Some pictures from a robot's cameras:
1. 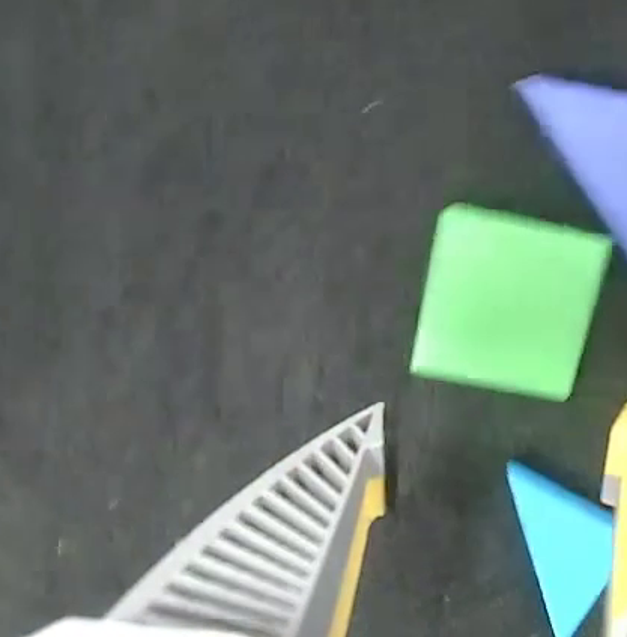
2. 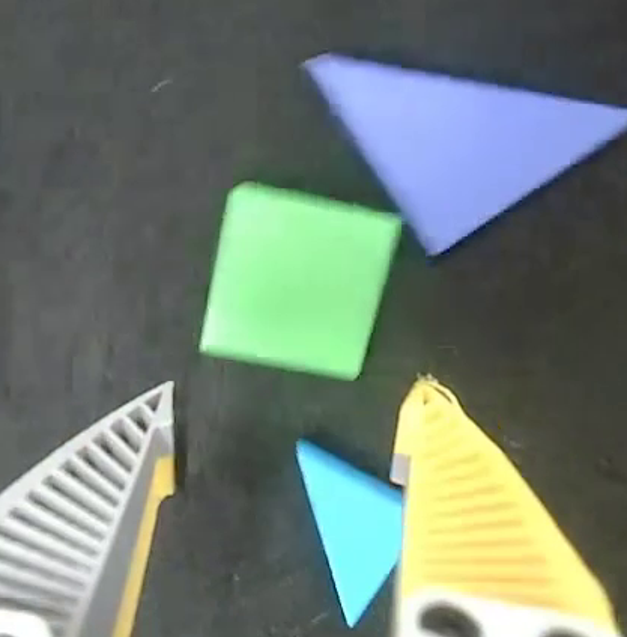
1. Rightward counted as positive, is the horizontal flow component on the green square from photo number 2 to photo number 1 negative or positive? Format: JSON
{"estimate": "positive"}
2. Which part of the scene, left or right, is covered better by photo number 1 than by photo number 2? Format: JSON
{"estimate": "left"}
